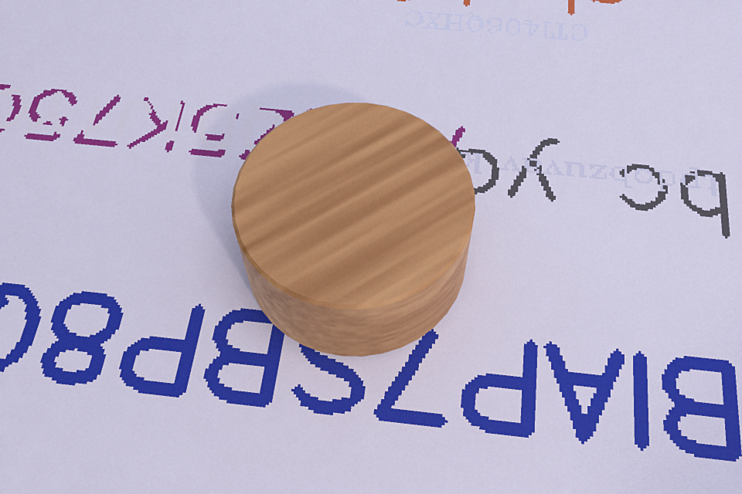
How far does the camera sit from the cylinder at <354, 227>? Approx. 200 mm
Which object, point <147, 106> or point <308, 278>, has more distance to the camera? Point <147, 106>
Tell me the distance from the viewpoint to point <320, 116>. Approx. 215 mm
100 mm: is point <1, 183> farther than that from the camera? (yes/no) Yes
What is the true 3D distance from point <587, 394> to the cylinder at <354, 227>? Approx. 67 mm
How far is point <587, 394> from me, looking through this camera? Approx. 209 mm
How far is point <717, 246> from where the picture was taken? Approx. 228 mm
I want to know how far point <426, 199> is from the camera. Approx. 203 mm
